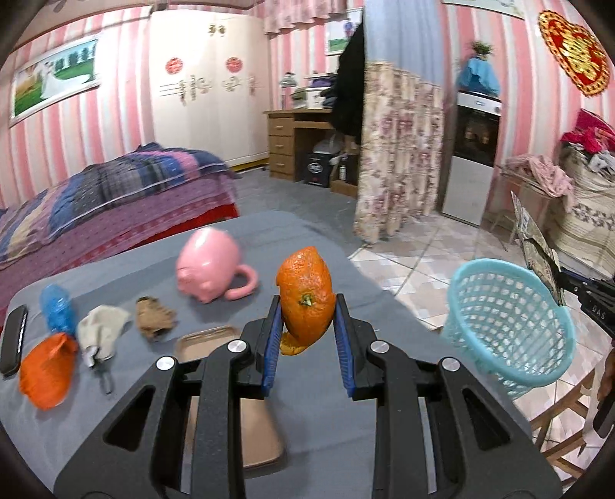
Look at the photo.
Which is more close to camera, the orange peel at (306, 299) or pixel (113, 209)?
[a] pixel (113, 209) [b] the orange peel at (306, 299)
Answer: [b]
Please report the distance between the lens and pixel (451, 284).
[a] 6 centimeters [b] 3 centimeters [c] 13 centimeters [d] 28 centimeters
Answer: [d]
Does the gap between the lens and pixel (326, 366) exceed 11 centimeters?
[a] No [b] Yes
Answer: [b]
How much farther into the scene does pixel (437, 131) lie than pixel (392, 307)?
[a] 225 centimeters [b] 147 centimeters [c] 96 centimeters [d] 63 centimeters
Answer: [c]
